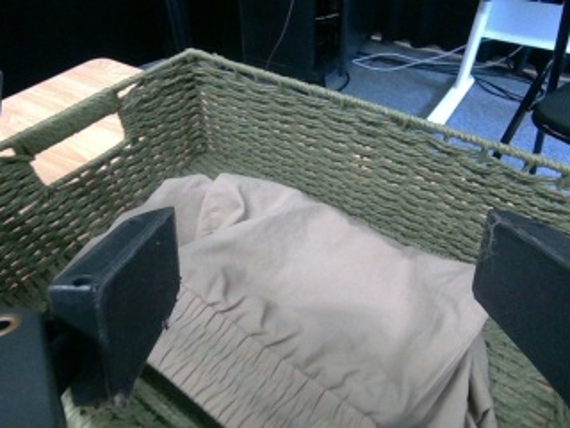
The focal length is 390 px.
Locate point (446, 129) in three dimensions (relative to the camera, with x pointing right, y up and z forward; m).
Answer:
(0.110, 0.058, 0.261)

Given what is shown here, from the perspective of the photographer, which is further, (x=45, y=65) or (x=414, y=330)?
(x=45, y=65)

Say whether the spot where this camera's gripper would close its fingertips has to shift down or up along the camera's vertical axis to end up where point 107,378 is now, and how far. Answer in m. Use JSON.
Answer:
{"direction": "down", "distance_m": 0.019}

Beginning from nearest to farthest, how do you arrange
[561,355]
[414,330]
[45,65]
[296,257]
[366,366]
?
[561,355], [366,366], [414,330], [296,257], [45,65]

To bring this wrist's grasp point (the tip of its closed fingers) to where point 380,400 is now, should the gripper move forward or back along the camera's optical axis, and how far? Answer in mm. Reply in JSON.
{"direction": "forward", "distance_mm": 94}

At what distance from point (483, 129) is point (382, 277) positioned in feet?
4.802

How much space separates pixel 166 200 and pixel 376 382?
0.665 ft

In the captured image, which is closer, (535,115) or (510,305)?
(510,305)

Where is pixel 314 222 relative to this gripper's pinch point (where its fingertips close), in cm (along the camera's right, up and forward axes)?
(1.5, 0.0, 20.9)

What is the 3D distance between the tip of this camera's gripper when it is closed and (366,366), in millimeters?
146

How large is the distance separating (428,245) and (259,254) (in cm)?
14.7

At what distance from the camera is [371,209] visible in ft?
1.125

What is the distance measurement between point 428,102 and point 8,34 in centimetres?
153.1

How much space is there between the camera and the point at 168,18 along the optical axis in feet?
4.686

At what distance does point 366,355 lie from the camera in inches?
9.31

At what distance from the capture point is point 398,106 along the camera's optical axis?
5.493ft

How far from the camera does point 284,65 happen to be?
166.9cm

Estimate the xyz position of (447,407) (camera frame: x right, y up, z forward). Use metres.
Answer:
(0.089, -0.106, 0.210)

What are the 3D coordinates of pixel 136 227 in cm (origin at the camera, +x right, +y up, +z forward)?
(-2.9, -0.3, 7.5)

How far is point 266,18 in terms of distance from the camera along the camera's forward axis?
59.78 inches

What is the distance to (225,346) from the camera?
236mm

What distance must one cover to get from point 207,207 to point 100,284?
0.269 m

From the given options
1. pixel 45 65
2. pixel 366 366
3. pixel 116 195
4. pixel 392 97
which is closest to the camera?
pixel 366 366

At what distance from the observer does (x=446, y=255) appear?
0.326 meters

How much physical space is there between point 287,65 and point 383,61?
0.602 metres

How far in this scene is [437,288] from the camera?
0.858ft

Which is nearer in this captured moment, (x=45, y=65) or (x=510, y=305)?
(x=510, y=305)
